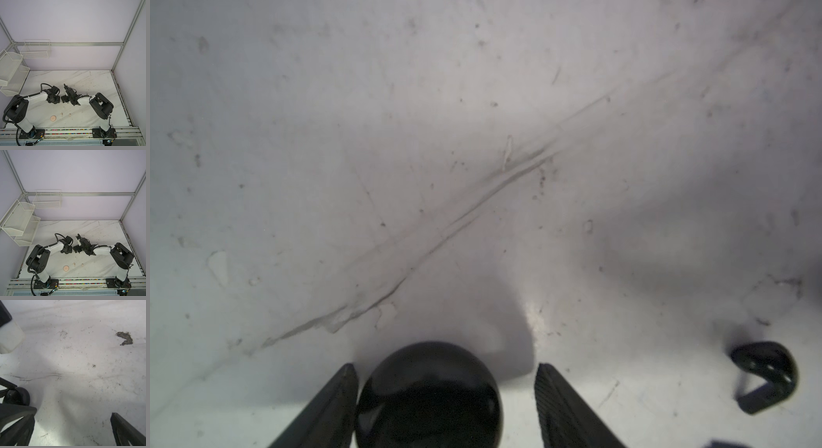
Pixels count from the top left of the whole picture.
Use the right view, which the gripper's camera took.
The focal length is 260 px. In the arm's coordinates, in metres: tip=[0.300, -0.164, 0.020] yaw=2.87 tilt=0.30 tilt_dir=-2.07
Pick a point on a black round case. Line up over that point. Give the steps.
Black round case: at (429, 404)
Spot straight below the gripper: (451, 379)
Offset right in the picture: about -0.007 m
Offset up in the picture: about 0.002 m
Picture right, in the arm's axes = (cos(yaw), sin(yaw)) = (cos(2.87), sin(2.87)) = (-0.963, 0.268)
Picture up, in the arm's axes = (-sin(yaw), cos(yaw)) = (-0.268, -0.963)
Move = offset right * picture right + offset up * picture up = -0.007 * (-0.963, 0.268) + 0.002 * (-0.268, -0.963) = (0.006, -0.004) m
New position = tip + move = (0.300, -0.164) + (0.006, -0.004) = (0.306, -0.168) m
Length of the move = sqrt(0.006^2 + (-0.004)^2) = 0.007 m
Lined up before the move (within 0.02 m)? 0.007 < 0.02, so yes
